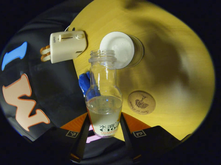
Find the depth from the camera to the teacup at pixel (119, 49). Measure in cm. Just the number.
15

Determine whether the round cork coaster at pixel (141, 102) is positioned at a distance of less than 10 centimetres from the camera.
no

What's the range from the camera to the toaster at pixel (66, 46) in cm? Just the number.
21

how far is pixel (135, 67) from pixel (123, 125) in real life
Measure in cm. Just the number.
15

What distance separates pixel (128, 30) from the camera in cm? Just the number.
14

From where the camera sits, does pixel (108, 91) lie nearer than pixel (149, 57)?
yes

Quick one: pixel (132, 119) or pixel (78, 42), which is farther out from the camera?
pixel (78, 42)

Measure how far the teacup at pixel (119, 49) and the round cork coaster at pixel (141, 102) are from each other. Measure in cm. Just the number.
17

